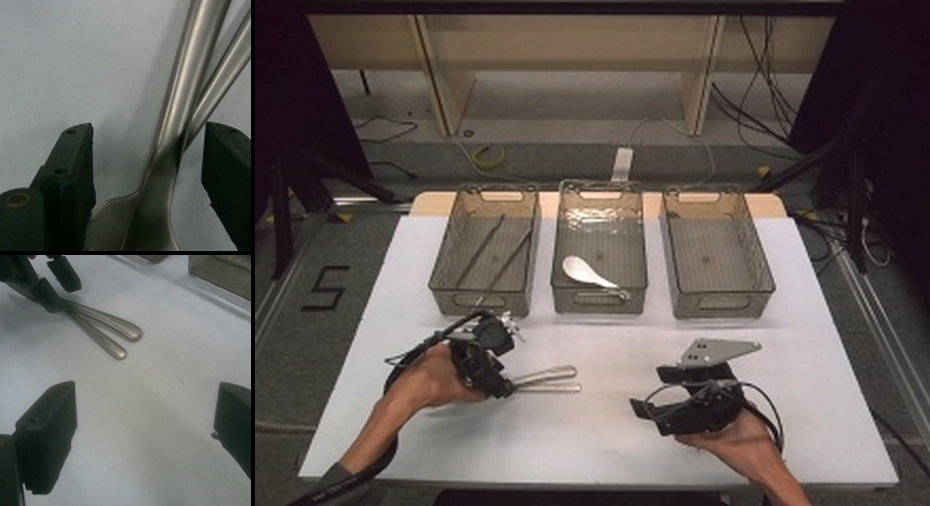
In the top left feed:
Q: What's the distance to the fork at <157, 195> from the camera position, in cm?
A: Estimated at 11.5 cm.
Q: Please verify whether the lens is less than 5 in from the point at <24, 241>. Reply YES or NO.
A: YES.
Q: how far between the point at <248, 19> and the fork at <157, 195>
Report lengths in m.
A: approx 0.075 m
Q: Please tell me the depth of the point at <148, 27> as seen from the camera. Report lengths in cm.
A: The depth is 11.6 cm.
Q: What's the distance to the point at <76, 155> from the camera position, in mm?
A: Its depth is about 78 mm.
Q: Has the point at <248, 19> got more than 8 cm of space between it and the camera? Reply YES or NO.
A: YES.
